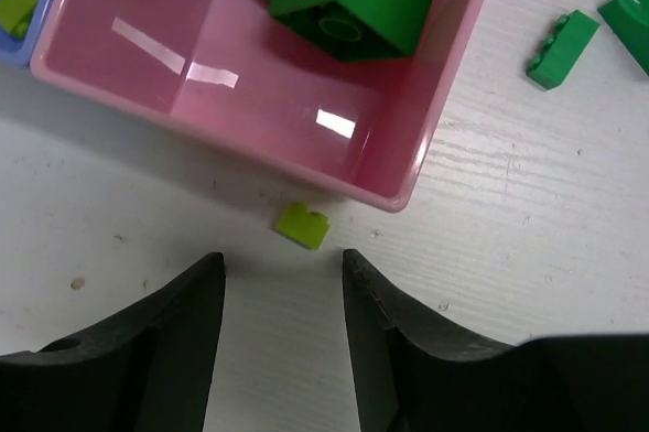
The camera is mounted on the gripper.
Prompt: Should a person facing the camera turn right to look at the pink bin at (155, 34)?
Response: yes

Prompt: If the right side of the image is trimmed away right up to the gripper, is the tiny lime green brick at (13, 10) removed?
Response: no

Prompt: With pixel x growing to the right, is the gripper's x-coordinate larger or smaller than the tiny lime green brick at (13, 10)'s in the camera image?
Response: larger

